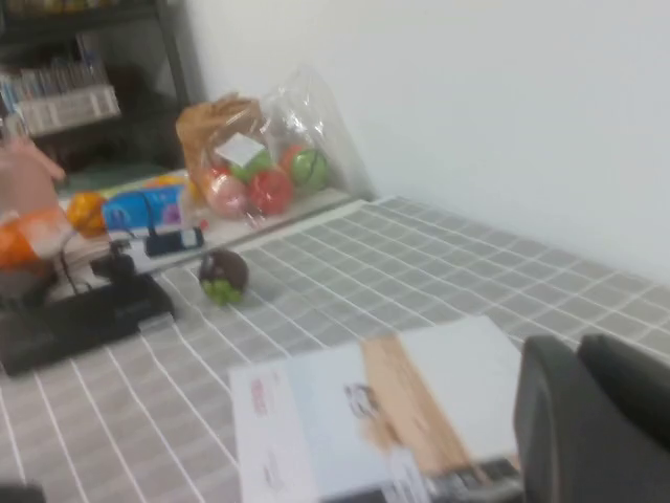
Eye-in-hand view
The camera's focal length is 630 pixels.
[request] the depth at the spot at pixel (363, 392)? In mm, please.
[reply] 602 mm
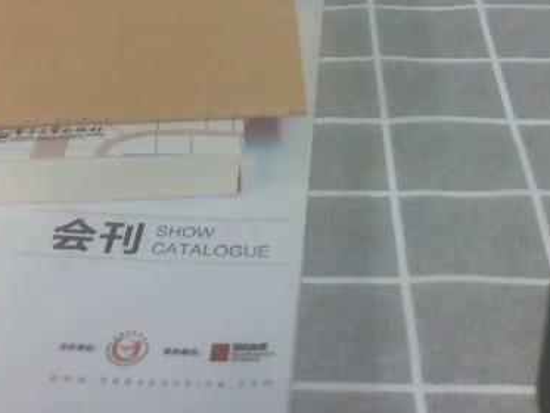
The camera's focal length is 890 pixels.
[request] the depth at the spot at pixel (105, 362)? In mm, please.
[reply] 252 mm
